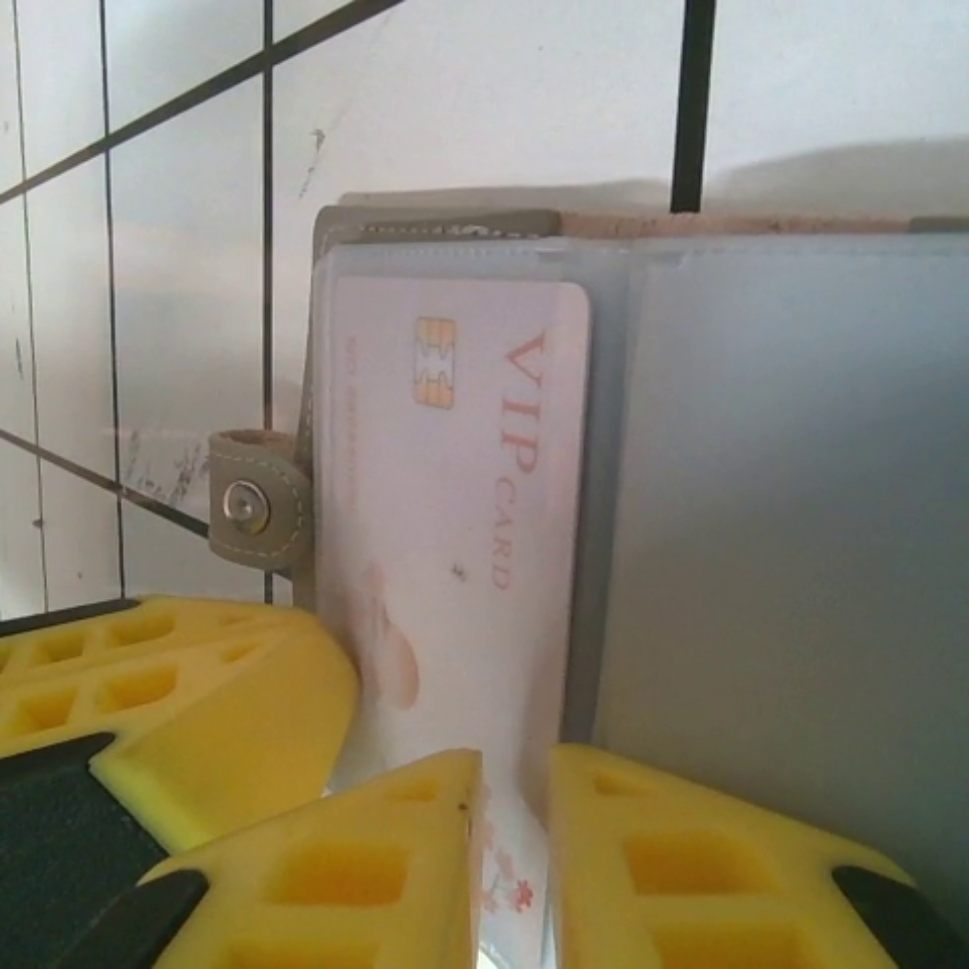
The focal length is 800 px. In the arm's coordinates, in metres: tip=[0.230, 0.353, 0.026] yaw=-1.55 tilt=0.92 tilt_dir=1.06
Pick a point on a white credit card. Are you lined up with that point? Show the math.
White credit card: pixel (449, 378)
Going straight down, the gripper lands at: (524, 784)
Offset right in the image ~ -0.009 m
Offset up in the image ~ 0.048 m
Image right, in the arm's axes = (cos(yaw), sin(yaw)) = (cos(-1.55), sin(-1.55)) = (0.021, -1.000)
Image up, in the arm's axes = (-sin(yaw), cos(yaw)) = (1.000, 0.021)
Move = offset right * image right + offset up * image up = -0.009 * (0.021, -1.000) + 0.048 * (1.000, 0.021) = (0.048, 0.010) m
New position = tip + move = (0.230, 0.353) + (0.048, 0.010) = (0.278, 0.363) m
Length of the move = sqrt(0.048**2 + 0.010**2) = 0.049 m
Lined up (within 0.02 m)? 0.049 >= 0.02, so no
